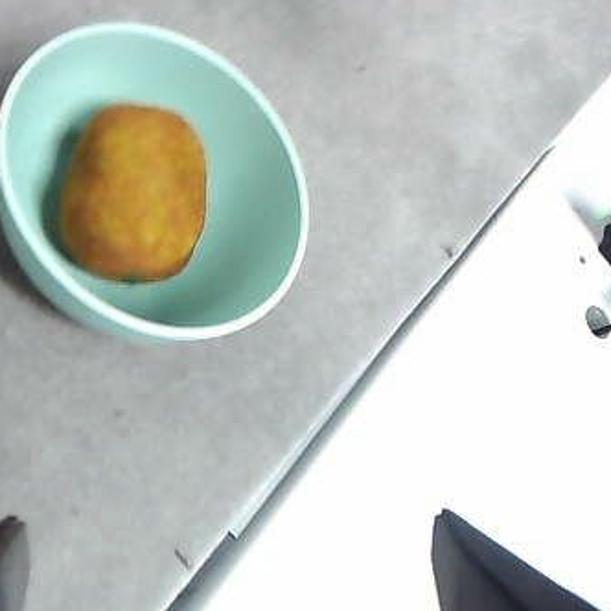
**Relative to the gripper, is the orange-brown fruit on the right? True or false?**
False

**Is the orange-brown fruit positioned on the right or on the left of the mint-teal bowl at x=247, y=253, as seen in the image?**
Left

